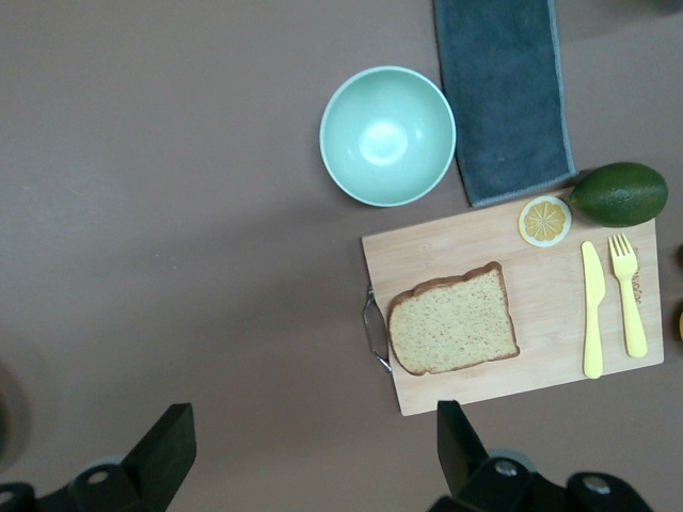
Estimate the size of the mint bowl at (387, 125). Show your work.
Physical size ≈ 13.5 cm
Edge pixels: (387, 66), (387, 206)
Apparent size = 206 - 66 = 140 px
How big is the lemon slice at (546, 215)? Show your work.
Physical size ≈ 5.7 cm
Edge pixels: (533, 244), (556, 197)
Apparent size = √((556 - 533)² + (244 - 197)²) = 52 px
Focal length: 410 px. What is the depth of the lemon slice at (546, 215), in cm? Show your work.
Distance from the camera = focal length × physical size / apparent size = 410 × 5.7 / 52 = 44.9 cm
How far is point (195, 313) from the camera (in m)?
0.502
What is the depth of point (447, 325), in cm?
48.2
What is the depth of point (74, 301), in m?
0.500
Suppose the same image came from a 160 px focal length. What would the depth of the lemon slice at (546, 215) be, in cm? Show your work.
Distance from the camera = focal length × physical size / apparent size = 160 × 5.7 / 52 = 17.5 cm
